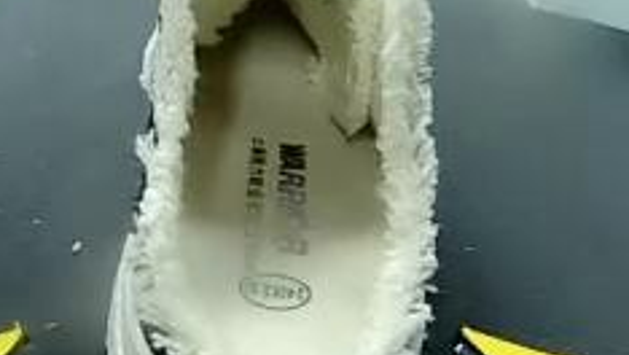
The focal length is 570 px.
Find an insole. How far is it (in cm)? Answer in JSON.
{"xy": [283, 208], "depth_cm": 16.0}
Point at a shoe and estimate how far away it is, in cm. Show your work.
Pixel: (264, 321)
Opposite edges: (145, 175), (432, 194)
Apparent size = √((432 − 145)² + (194 − 175)²) = 288 px
Real size ≈ 6.6 cm
Depth = focal length × real size ÷ apparent size = 570 × 6.6 ÷ 288 = 13.1 cm
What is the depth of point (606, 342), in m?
0.154
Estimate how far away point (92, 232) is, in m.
0.176
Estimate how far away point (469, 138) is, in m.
0.239
